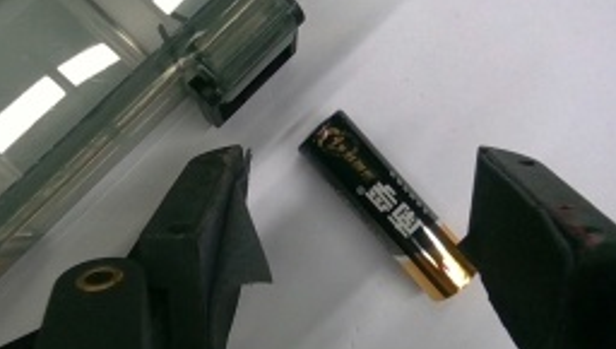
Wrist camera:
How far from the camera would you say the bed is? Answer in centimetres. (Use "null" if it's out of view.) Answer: null
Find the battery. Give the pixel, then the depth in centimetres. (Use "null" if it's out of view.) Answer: (388, 203), 11.6 cm
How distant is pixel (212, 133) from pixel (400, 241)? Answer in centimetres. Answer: 5.0
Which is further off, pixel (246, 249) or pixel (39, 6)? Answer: pixel (39, 6)
